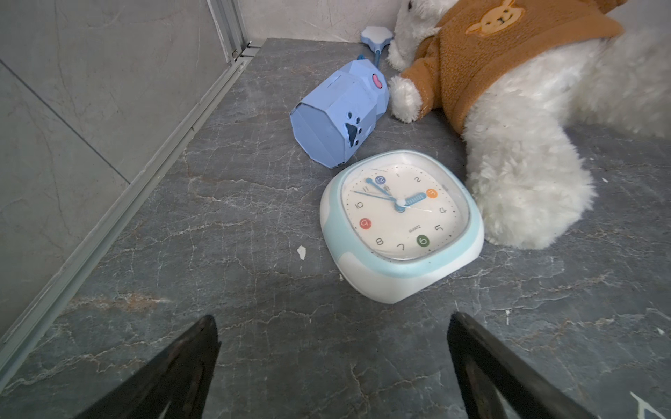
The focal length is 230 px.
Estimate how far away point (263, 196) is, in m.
0.20
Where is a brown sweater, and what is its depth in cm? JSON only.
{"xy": [482, 59], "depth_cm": 19.0}
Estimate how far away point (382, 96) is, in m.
0.21
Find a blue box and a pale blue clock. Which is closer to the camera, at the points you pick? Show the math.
Blue box: pixel (337, 116), depth ~ 17.9 cm
Pale blue clock: pixel (401, 221), depth ~ 15.3 cm
Comparison: 15.3 < 17.9
Answer: pale blue clock
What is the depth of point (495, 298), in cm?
15.4
